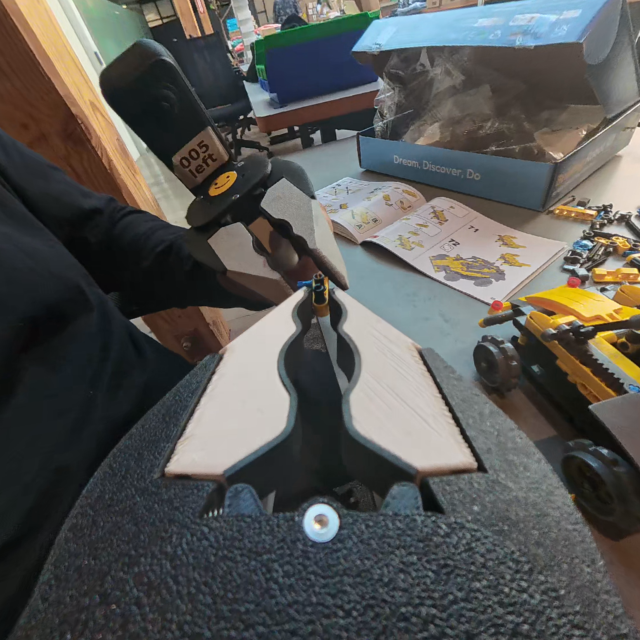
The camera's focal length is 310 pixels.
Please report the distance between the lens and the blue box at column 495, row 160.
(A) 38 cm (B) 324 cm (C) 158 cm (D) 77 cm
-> A
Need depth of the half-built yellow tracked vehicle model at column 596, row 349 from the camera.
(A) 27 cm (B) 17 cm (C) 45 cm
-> B
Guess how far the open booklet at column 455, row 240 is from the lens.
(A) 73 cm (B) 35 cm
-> B
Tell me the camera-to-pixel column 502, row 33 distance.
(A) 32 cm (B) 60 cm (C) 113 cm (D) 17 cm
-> A
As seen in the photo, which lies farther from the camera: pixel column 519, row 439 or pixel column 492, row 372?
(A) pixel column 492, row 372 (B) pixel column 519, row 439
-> A
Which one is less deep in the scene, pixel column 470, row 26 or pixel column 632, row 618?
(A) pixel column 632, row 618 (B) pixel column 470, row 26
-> A
